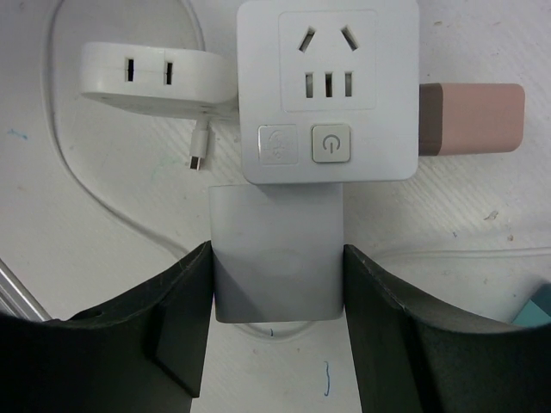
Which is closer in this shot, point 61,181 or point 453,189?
point 453,189

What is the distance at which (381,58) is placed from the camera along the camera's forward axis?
0.107 meters

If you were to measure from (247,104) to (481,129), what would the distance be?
10.0 cm

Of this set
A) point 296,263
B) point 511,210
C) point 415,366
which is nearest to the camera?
point 415,366

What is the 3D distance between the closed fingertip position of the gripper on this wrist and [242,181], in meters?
0.065

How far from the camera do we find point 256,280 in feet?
0.444

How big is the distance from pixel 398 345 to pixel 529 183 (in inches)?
5.65

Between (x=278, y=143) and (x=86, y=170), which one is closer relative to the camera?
(x=278, y=143)

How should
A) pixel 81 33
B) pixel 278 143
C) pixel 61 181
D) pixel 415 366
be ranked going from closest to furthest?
pixel 415 366 < pixel 278 143 < pixel 81 33 < pixel 61 181

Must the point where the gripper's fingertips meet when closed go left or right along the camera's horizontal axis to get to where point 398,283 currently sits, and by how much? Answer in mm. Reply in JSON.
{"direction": "right", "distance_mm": 35}

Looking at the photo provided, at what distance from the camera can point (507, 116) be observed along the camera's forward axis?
141 millimetres

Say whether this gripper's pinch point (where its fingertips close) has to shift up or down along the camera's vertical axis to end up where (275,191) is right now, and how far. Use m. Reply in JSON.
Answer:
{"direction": "up", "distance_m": 0.026}

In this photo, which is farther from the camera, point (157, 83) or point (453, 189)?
point (453, 189)

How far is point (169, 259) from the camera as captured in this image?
8.56 inches

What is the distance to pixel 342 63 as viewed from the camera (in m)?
0.106

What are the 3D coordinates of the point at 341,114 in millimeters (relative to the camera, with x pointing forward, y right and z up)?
(108, 19, 31)

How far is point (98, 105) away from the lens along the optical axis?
0.690 ft

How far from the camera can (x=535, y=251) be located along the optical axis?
17.4cm

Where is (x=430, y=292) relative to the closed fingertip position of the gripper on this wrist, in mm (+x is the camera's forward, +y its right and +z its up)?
(38, 84, -27)

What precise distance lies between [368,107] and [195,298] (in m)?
0.083

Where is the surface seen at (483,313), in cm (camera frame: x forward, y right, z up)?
(18.4, 11.0, -5.6)

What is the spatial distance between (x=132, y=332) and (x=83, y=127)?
0.195 m

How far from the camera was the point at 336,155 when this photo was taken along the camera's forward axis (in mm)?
109

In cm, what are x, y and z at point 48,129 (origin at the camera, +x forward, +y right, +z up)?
(22.0, -15.4, 5.4)

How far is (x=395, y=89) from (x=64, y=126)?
0.689 feet

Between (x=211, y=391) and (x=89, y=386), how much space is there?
0.642 ft

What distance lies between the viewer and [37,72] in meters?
0.215
